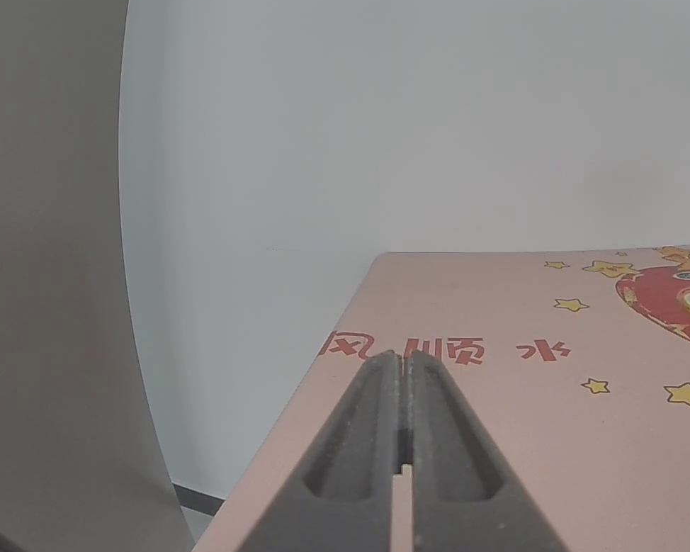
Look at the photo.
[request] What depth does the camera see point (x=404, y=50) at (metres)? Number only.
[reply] 0.54
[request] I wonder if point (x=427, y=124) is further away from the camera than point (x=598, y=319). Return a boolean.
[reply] True
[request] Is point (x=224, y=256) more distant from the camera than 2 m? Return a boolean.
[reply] False
